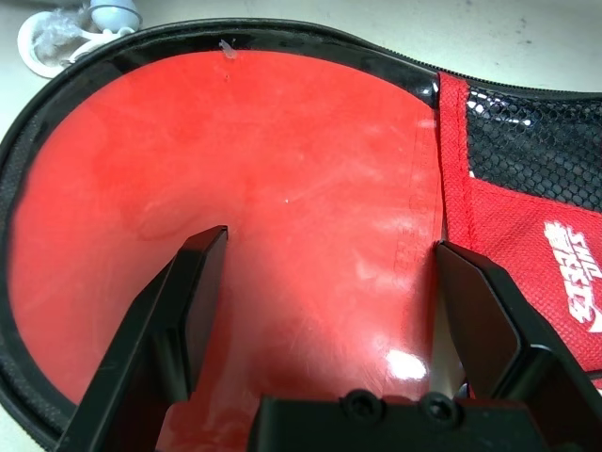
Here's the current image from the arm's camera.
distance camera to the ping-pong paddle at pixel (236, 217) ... 13.9 centimeters.
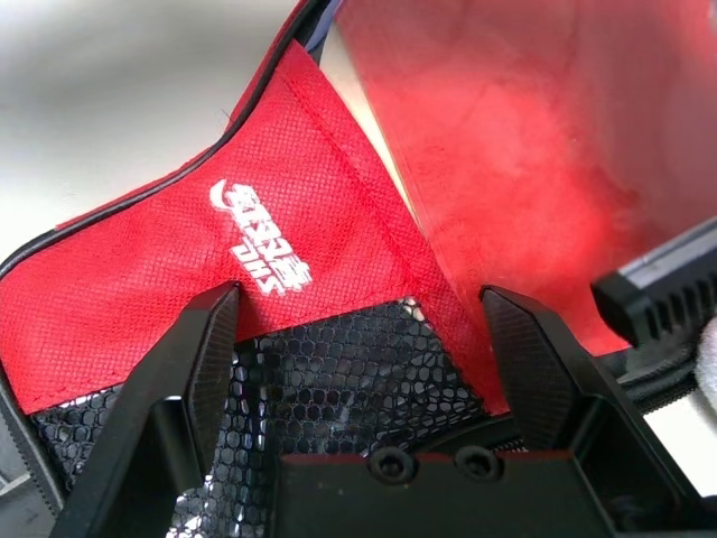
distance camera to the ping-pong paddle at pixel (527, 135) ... 15.9 centimeters.
